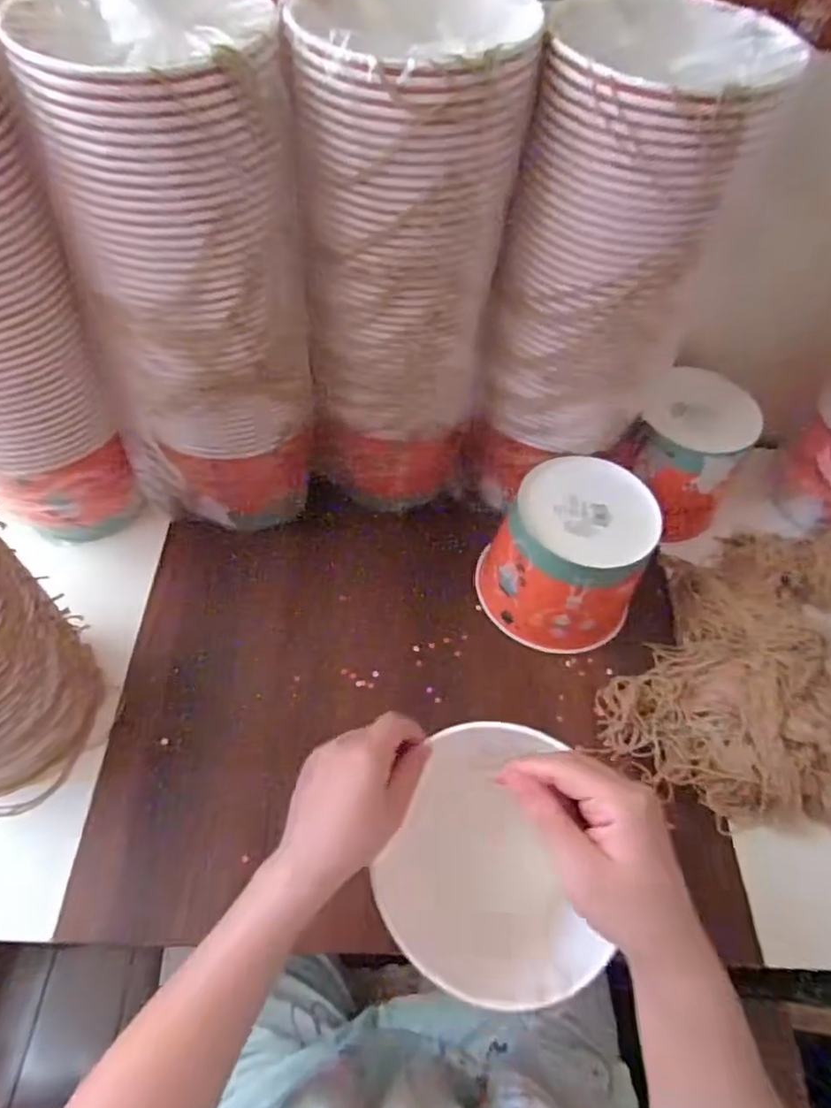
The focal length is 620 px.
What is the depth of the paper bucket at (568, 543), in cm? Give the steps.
Opposite edges: (607, 460), (525, 646)
Physical span ~ 19.8 cm
Span in pixels = sqrt((607 - 525)**2 + (646 - 460)**2) = 203 px
Distance = focal length * physical span / span in pixels = 620 * 19.8 / 203 = 60.5 cm
